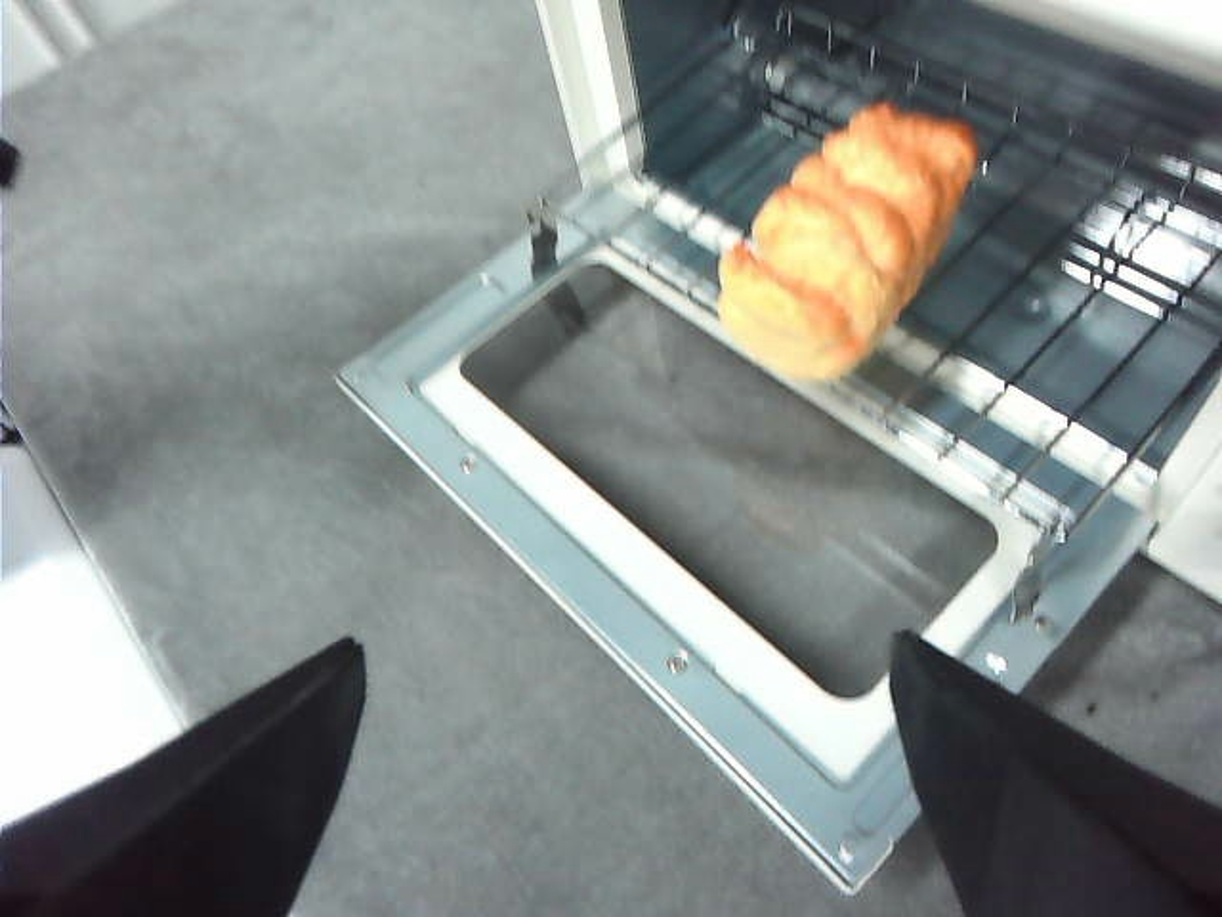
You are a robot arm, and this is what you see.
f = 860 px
**What's the actual width across the bread @ column 846, row 239? Measure in centimeters.**
5.7 centimetres.

**Give an estimate of the overall length of the bread @ column 846, row 239. Measure in centimeters.**
10.1 centimetres.

**The bread @ column 846, row 239 and the oven: which one is nearer to the camera?**
The bread.

